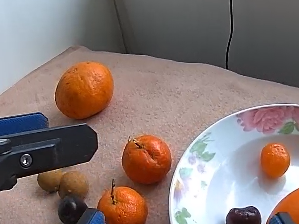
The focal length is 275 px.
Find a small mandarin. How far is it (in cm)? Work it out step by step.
Pixel: (275, 158)
Opposite edges: (274, 142), (274, 179)
Apparent size = 179 - 142 = 37 px
Actual size ≈ 2.8 cm
Distance = focal length × actual size / apparent size = 275 × 2.8 / 37 = 20.8 cm
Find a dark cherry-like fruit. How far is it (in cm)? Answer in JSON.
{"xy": [242, 223], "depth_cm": 17.1}
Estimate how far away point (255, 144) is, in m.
0.224
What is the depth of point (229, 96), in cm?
30.3
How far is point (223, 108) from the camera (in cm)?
28.9
